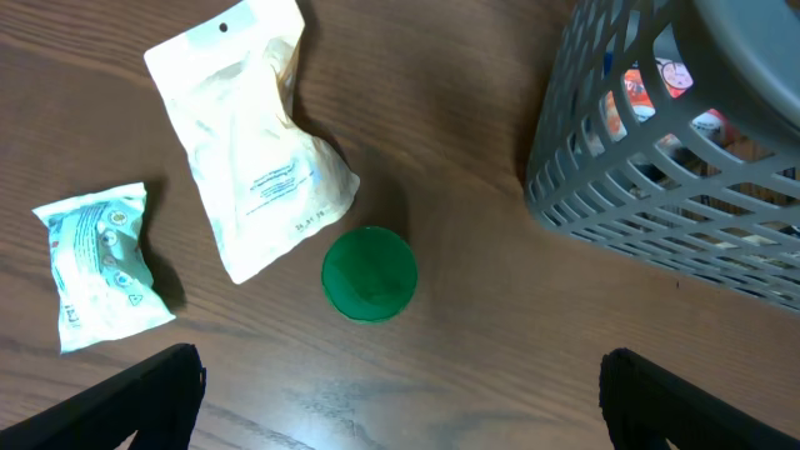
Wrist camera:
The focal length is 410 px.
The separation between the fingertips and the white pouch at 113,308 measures 29.5 centimetres.
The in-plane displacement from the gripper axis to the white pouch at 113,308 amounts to 21.4 centimetres to the left and 11.3 centimetres down.
